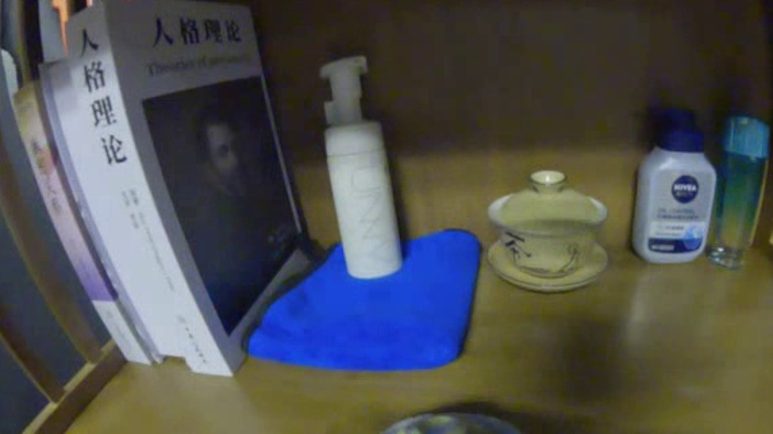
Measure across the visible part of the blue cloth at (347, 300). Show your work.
Actual size: about 12.4 cm
Endpoints: (277, 300), (472, 300)
Size in pixels = 472 - 277 = 195 px
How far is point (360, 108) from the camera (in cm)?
29.7
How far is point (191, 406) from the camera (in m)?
0.229
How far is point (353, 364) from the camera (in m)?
0.244
